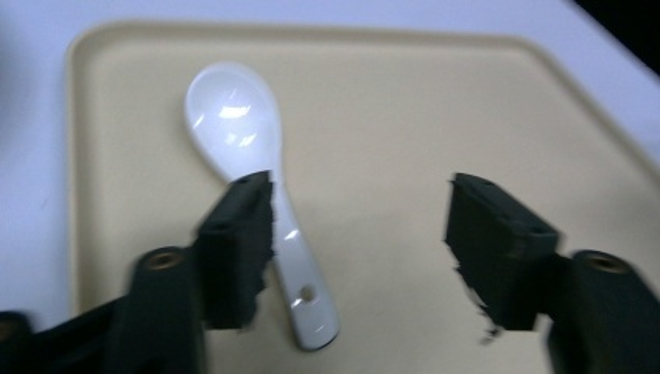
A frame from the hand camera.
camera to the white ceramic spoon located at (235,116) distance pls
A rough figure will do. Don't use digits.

Seventeen centimetres.

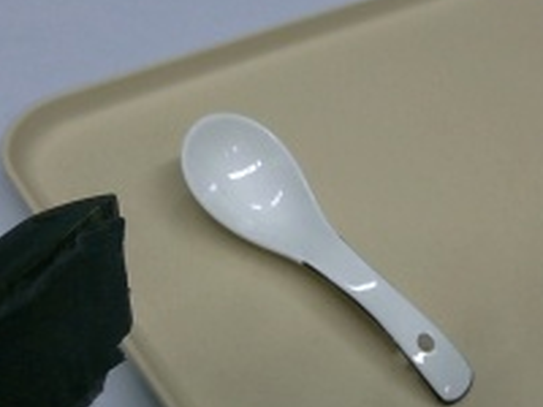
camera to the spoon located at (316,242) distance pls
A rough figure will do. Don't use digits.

Twenty-two centimetres.

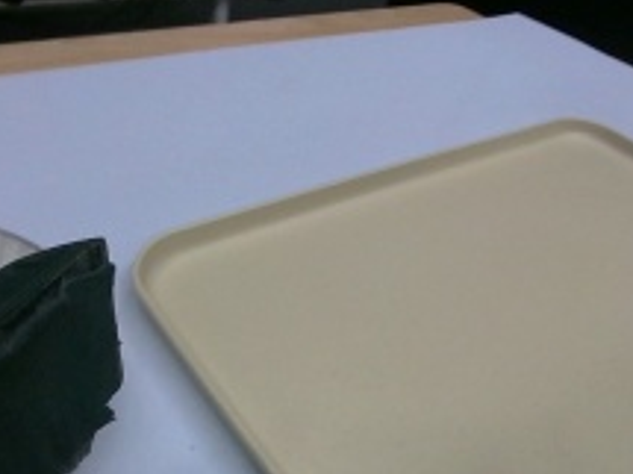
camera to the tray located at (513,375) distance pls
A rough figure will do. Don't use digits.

Twenty-eight centimetres.

